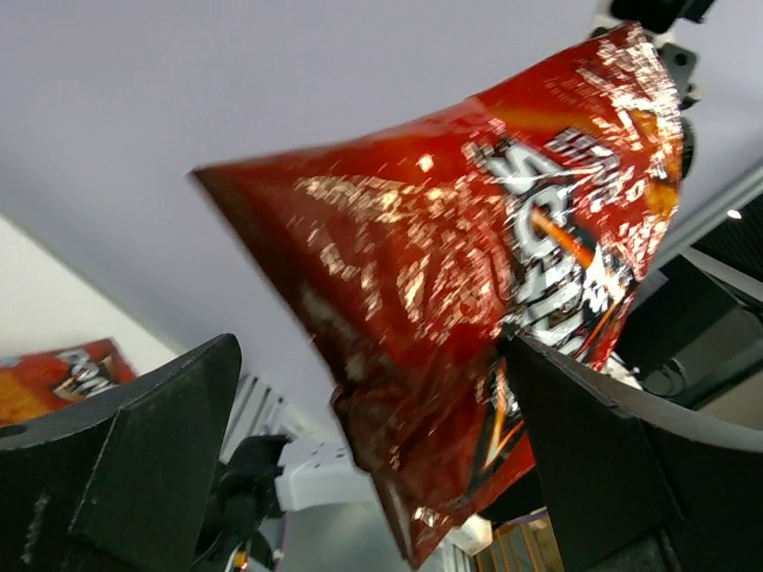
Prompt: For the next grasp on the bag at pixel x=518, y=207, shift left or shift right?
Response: right

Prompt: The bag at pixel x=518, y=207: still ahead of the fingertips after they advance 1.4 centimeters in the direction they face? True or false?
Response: true

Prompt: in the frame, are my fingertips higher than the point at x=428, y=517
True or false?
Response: true

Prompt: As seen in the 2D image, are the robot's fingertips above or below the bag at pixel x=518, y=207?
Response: below

